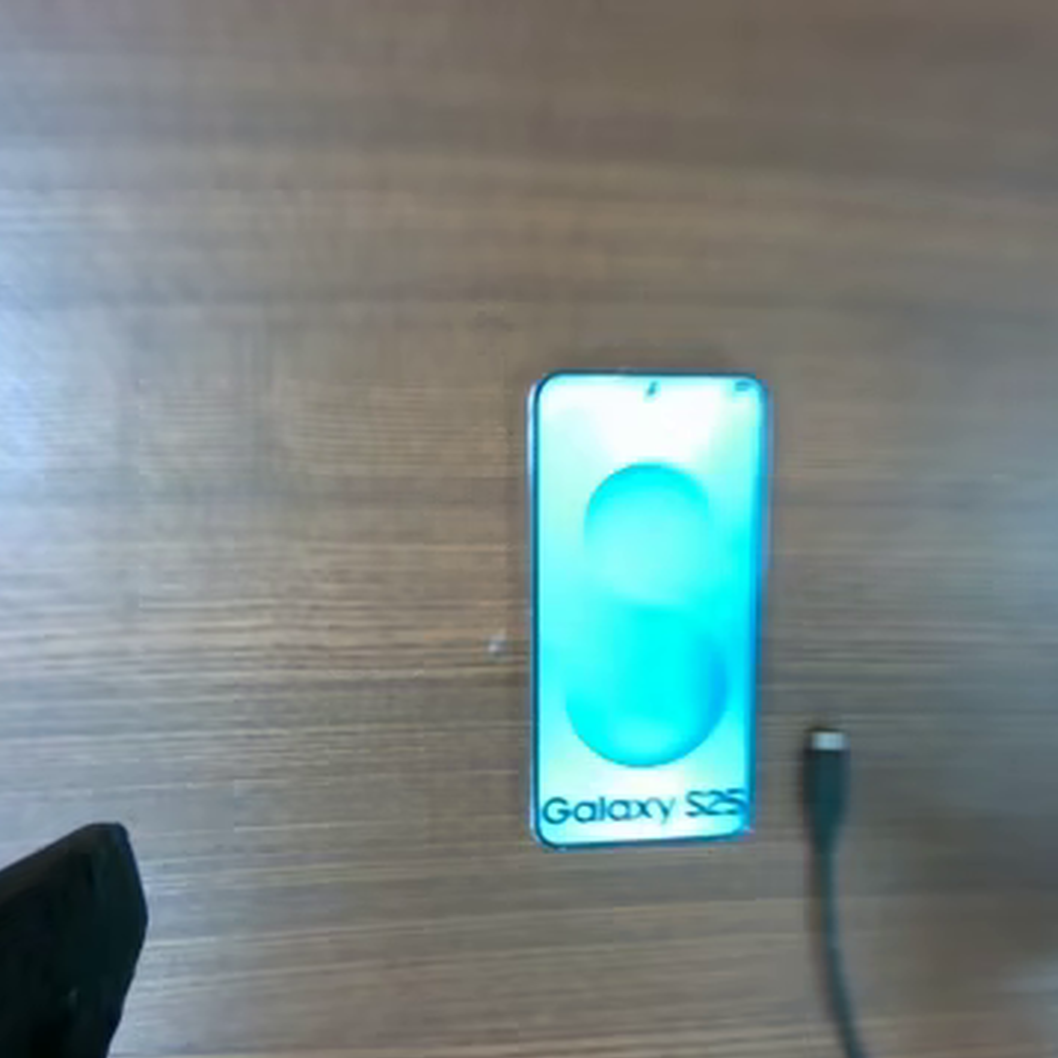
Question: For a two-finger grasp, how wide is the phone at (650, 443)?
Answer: 6.8 cm.

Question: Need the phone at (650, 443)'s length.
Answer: 14.5 cm.

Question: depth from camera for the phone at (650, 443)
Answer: 28.3 cm.

